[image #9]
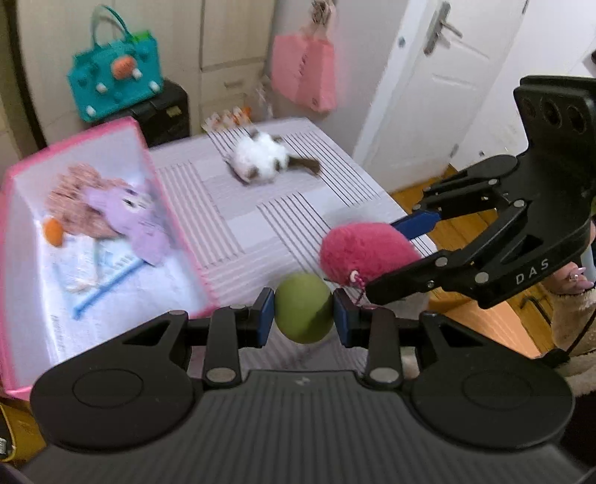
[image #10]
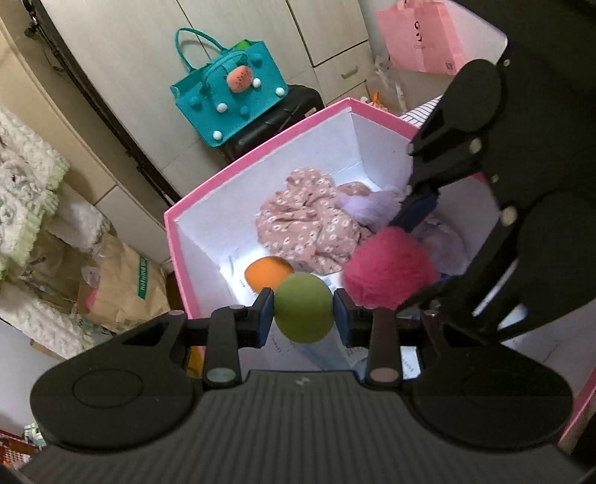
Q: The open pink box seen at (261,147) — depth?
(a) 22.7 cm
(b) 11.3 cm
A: a
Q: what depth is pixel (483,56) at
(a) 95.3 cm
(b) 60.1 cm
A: b
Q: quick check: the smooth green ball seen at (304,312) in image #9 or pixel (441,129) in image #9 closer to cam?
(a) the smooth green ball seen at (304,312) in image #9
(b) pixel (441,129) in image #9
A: a
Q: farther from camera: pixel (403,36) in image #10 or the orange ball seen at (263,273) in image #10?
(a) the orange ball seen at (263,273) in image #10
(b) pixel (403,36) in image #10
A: b
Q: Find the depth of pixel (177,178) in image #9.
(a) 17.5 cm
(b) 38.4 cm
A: b
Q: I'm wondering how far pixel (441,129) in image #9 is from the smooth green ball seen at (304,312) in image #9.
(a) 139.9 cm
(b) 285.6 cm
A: a
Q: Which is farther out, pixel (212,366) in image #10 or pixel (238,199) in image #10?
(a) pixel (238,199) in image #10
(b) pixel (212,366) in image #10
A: a
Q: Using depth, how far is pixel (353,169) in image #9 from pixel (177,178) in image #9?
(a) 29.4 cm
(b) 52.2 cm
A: a
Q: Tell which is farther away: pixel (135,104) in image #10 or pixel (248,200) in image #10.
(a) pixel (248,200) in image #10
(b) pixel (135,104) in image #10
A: b
